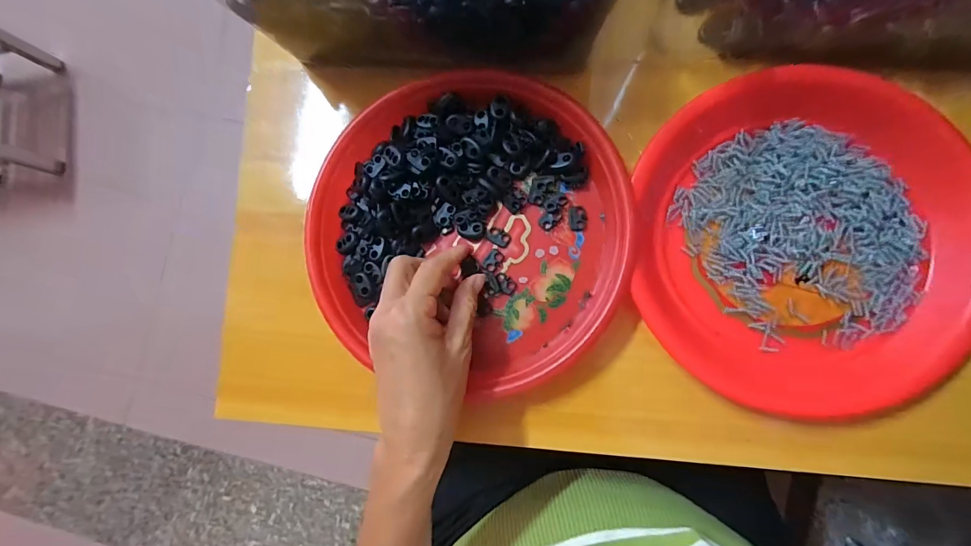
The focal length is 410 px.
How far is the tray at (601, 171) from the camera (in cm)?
31.1
